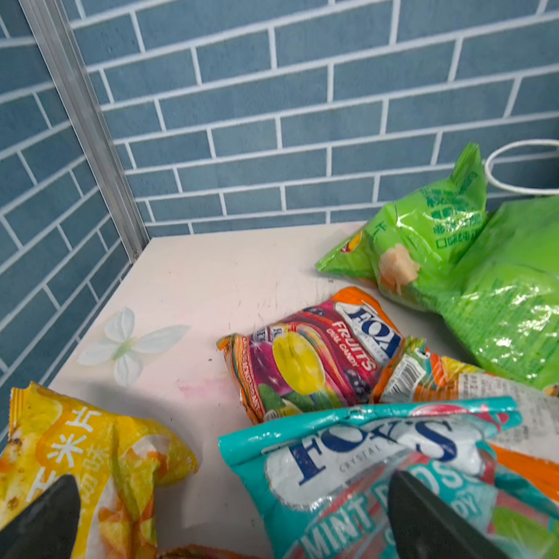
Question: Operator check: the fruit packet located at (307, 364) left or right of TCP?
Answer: right

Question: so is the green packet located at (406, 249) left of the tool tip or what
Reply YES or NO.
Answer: NO

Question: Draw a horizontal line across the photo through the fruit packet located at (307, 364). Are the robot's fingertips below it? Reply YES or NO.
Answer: YES

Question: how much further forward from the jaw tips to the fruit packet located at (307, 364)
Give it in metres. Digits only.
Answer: 0.110

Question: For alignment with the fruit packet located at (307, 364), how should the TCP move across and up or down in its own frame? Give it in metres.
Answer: 0.050 right, 0.046 down

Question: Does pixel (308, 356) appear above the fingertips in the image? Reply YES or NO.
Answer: YES

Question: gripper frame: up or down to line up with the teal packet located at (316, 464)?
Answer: down

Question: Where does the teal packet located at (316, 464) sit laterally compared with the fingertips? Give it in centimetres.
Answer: 3.4 right

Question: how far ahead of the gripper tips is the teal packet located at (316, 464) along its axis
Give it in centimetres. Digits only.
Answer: 2.5

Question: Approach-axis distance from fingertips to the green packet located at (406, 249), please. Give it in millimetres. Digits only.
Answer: 174

